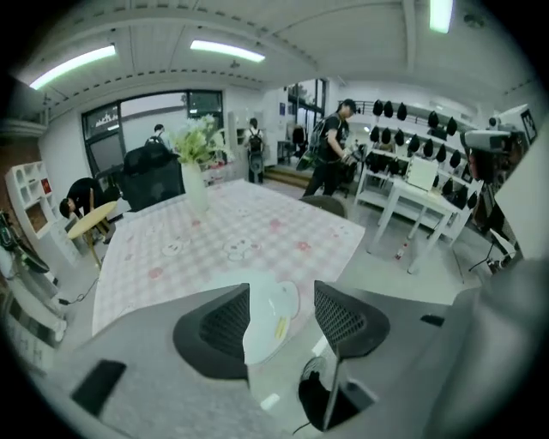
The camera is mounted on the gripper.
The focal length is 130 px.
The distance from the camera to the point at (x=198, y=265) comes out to 10.1 inches.
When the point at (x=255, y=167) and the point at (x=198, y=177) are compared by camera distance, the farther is the point at (x=255, y=167).
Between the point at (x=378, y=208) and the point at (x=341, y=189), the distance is 36.2 inches.
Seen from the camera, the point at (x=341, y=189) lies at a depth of 107.8 inches.
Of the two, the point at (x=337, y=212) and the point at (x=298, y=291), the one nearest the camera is the point at (x=298, y=291).
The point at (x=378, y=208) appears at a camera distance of 83.9 inches.
